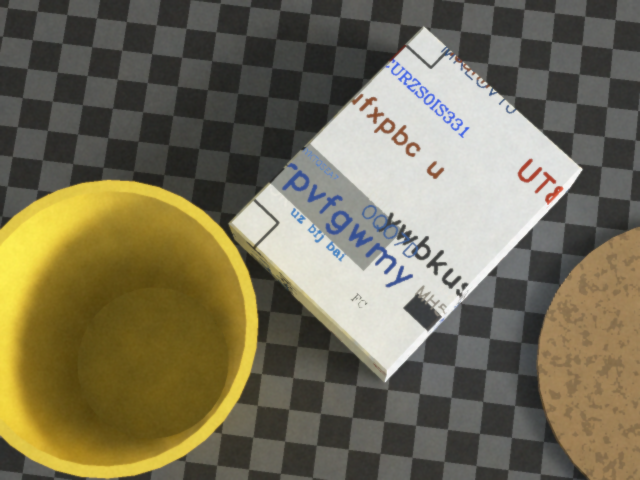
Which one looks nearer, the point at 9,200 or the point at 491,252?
the point at 491,252

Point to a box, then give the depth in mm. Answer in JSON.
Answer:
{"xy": [404, 202], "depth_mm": 443}

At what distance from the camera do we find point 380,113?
1.470 feet

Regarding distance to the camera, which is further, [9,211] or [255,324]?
[9,211]

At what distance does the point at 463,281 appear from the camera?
0.438 meters

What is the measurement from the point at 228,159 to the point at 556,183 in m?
0.109

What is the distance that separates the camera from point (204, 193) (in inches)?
18.65

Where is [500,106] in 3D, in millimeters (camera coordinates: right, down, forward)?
(56, -42, 448)

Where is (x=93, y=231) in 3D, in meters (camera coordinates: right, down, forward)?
(-0.064, -0.002, 0.406)

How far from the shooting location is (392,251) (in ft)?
1.443

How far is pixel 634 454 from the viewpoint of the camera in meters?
0.451

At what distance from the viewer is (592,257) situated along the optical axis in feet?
1.520

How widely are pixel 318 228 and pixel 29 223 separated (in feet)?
0.322

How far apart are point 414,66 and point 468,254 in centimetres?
6.2

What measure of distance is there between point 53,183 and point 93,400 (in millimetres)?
74

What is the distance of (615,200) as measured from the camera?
0.471 m

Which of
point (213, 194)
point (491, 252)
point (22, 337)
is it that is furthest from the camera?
point (213, 194)

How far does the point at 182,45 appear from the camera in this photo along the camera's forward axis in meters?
0.484
